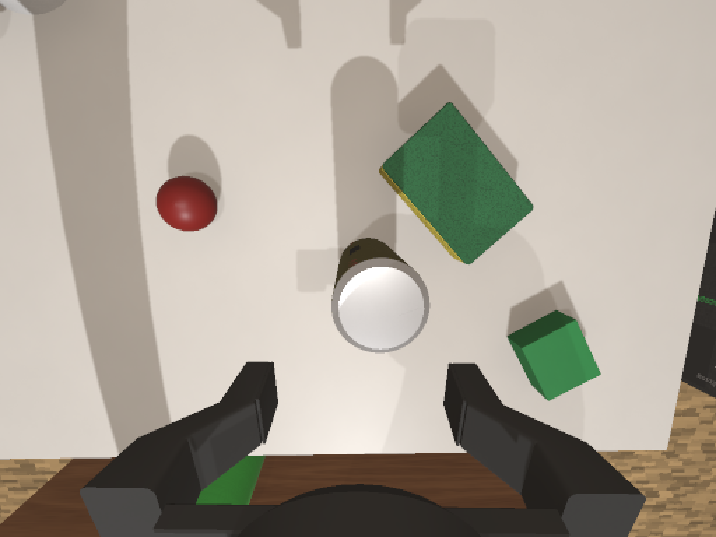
Compute the norm of the vector from the block at (554, 354) to the sponge at (456, 185).
(A) 179 mm (B) 312 mm (C) 102 mm (D) 58 mm
-> (A)
Compute the norm of the vector from pixel (705, 27) to pixel (674, 35). No need to be exact.
-> 26 mm
Compute the norm of the vector from the ball at (186, 203) to pixel (364, 141).
(A) 295 mm (B) 154 mm (C) 80 mm (D) 42 mm
-> (B)
Compute the norm of the vector from pixel (228, 83) to the can at (378, 298).
(A) 450 mm (B) 233 mm (C) 1687 mm (D) 872 mm
-> (B)
Compute the norm of the vector from pixel (681, 393) to pixel (241, 132).
(A) 271 mm (B) 1934 mm (C) 522 mm (D) 1005 mm
-> (B)
The can at (378, 298) and the block at (554, 354): which is further from the camera?
(A) the block (B) the can
-> (A)
